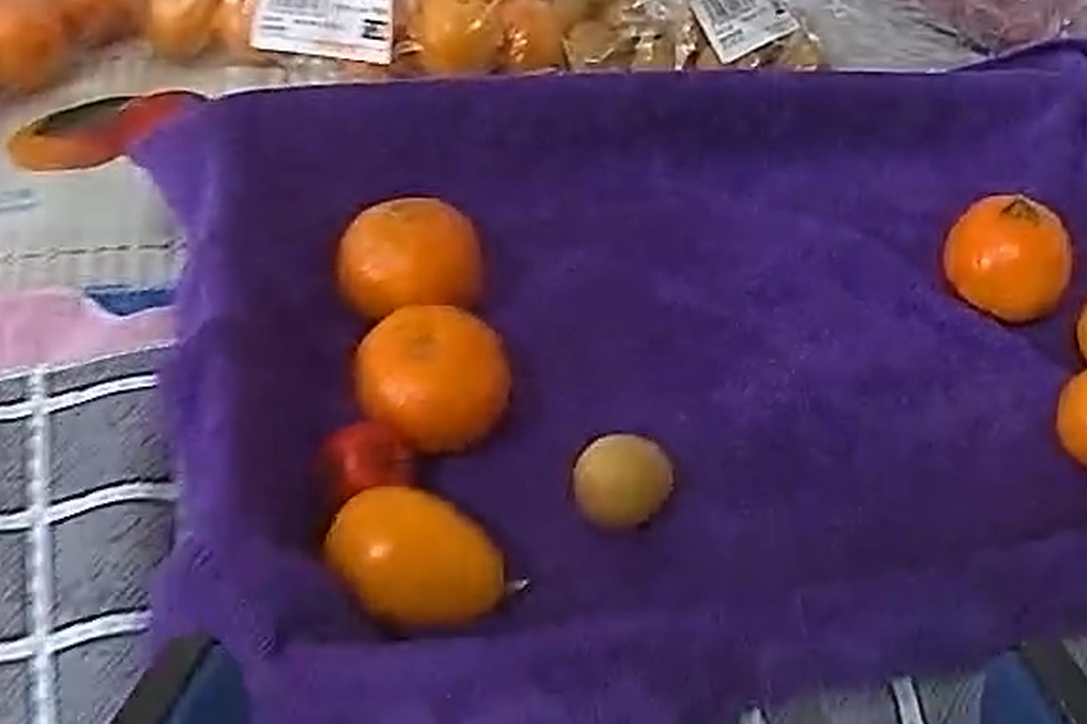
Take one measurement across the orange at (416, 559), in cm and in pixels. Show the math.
Real size ~ 3.2 cm
Opposite edges: (374, 618), (454, 508)
Size in the image = sqrt((454 - 374)**2 + (618 - 508)**2) = 136 px
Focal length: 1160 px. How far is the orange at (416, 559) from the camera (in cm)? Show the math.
Depth = focal length * real size / size in the image = 1160 * 3.2 / 136 = 27.3 cm
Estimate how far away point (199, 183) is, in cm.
33.8
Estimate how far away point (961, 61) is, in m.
0.460
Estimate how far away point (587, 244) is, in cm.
37.6
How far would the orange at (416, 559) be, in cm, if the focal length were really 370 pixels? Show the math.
Depth = focal length * real size / size in the image = 370 * 3.2 / 136 = 8.7 cm
